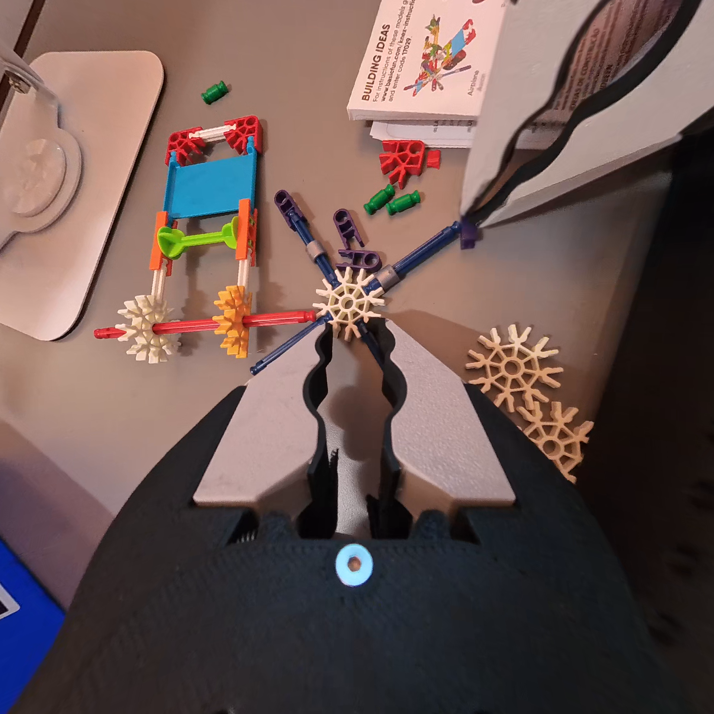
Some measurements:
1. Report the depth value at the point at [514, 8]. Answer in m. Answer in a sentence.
The point at [514, 8] appears at a camera distance of 0.08 m.
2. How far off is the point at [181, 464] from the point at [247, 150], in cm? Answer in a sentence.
The actual distance between the point at [247, 150] and the point at [181, 464] is close to 19 cm.
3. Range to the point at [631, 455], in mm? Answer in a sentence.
Looking through the camera, the point at [631, 455] is about 107 mm away.
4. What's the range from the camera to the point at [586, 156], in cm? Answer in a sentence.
From where the picture was taken, the point at [586, 156] is about 10 cm away.
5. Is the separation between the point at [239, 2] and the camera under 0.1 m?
no
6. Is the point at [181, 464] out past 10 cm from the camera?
no
